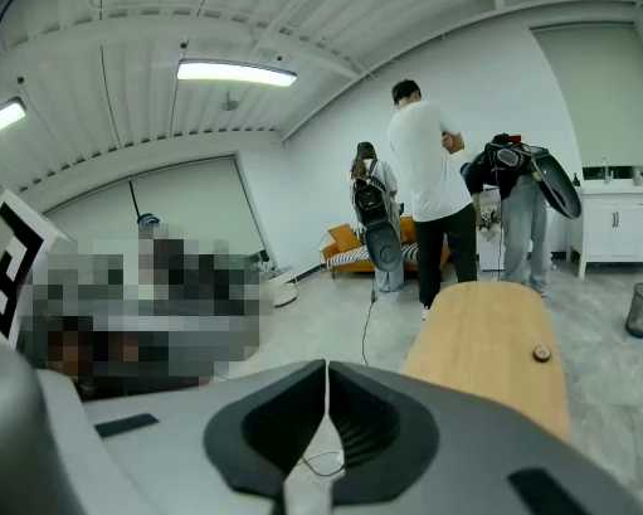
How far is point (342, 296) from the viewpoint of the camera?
7.374ft

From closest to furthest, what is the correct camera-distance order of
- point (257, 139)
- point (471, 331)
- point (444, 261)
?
point (471, 331) → point (444, 261) → point (257, 139)

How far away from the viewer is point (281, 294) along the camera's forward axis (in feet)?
8.609

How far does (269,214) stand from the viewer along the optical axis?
3.173 meters

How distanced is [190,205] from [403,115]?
9.477 feet

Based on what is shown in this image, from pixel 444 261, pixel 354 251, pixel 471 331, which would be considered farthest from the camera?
pixel 354 251

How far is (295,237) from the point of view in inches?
134.88

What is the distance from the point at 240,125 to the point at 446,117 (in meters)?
2.968

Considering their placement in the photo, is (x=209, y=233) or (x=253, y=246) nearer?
(x=209, y=233)

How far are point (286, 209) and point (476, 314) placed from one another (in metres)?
3.193

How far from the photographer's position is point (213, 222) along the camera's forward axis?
273.5cm

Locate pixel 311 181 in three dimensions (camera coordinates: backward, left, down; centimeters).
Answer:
(-328.5, 18.4, -134.3)

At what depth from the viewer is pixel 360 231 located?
9.586 ft

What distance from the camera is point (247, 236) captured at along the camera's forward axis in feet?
10.153

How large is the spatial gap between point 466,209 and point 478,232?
0.961 m

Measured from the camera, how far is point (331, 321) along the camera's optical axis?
178.9 centimetres

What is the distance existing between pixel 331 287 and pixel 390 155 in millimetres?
1944

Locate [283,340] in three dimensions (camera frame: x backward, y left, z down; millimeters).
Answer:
(-1735, 374, 806)

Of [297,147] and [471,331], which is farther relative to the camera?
[297,147]

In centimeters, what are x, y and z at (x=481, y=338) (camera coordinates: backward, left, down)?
(-49.7, -55.0, 26.9)

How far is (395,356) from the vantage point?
108.3 centimetres

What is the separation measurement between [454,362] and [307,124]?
3600 mm

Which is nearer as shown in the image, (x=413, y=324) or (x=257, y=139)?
(x=413, y=324)
